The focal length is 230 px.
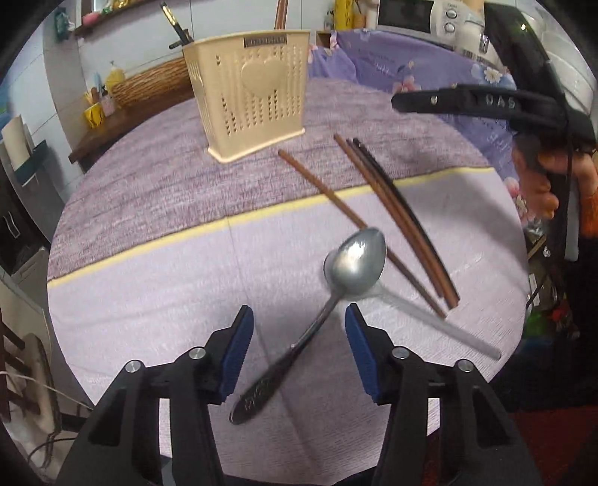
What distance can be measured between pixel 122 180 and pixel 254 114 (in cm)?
21.9

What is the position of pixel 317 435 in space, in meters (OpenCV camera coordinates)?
(0.010, 0.105, 0.100)

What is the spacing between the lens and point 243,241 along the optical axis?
0.183 meters

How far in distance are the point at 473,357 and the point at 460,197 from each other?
0.607 ft

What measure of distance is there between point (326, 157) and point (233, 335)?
9.16 inches

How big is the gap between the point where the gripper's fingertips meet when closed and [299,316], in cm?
1.8

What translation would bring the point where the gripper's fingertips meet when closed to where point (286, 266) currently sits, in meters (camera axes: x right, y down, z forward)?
(-0.009, -0.023, 0.039)

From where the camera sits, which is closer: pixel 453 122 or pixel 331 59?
pixel 453 122

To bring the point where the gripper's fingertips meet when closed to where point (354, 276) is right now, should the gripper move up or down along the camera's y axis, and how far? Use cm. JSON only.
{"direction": "up", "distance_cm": 2.0}

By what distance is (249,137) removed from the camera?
0.250 m

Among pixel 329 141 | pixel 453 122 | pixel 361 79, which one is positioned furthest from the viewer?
pixel 361 79

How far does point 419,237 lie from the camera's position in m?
0.180

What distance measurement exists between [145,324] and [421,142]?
415mm

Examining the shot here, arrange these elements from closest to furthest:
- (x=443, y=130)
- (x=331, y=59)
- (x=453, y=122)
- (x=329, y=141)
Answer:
1. (x=329, y=141)
2. (x=443, y=130)
3. (x=453, y=122)
4. (x=331, y=59)

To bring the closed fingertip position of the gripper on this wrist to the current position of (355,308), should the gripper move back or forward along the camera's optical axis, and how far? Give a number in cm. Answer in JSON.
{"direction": "back", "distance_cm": 1.9}

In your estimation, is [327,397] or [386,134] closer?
[327,397]

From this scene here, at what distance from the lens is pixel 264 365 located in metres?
0.126

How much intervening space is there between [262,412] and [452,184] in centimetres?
30.7

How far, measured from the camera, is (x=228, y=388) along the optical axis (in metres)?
0.068

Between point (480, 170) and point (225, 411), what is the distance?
432mm

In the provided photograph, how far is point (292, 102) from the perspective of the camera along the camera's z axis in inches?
9.81

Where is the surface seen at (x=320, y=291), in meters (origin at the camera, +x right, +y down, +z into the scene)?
(0.014, 0.028, 0.157)

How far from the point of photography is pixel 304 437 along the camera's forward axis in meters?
0.099

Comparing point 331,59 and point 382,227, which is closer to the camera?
point 382,227

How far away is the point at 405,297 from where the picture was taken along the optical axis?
0.152 meters

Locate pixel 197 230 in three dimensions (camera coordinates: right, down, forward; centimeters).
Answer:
(-9.2, -1.8, 19.1)

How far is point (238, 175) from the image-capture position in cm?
23.8
